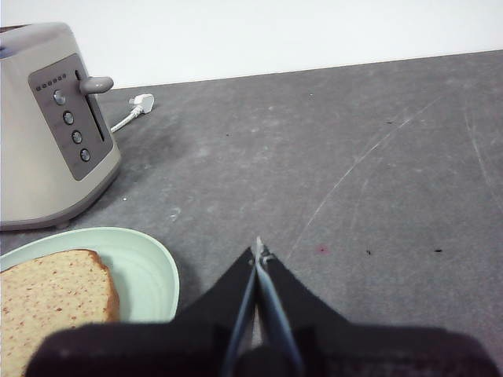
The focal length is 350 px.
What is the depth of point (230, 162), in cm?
45.2
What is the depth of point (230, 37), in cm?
73.6
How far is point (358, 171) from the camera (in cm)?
39.3
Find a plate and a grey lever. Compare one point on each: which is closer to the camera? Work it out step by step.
Plate: pixel (145, 272), depth ≈ 29.6 cm
Grey lever: pixel (97, 82), depth ≈ 36.7 cm
Depths: 29.6 < 36.7
Closer: plate
